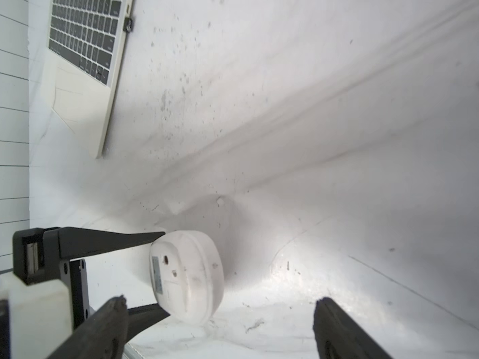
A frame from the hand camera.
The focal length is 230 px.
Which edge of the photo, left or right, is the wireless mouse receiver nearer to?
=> left
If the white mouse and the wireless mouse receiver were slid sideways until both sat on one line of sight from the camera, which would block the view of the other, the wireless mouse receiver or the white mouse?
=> the white mouse
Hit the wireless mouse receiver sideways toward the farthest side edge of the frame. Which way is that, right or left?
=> right
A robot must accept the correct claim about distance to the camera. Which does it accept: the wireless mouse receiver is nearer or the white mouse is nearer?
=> the white mouse is nearer
